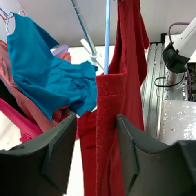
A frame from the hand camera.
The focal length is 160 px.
- depth margin point (78, 167) over the t-shirt at pixel (111, 106): 412 millimetres
- farther from lens, point (111, 111) or point (93, 153): Point (93, 153)
- estimated depth of point (136, 148): 71 millimetres
- point (131, 169)-point (59, 40) closer to camera: Point (131, 169)
- estimated depth of point (93, 105): 675 millimetres
- 3D dist the t-shirt at pixel (111, 106) to point (59, 40): 1019 millimetres
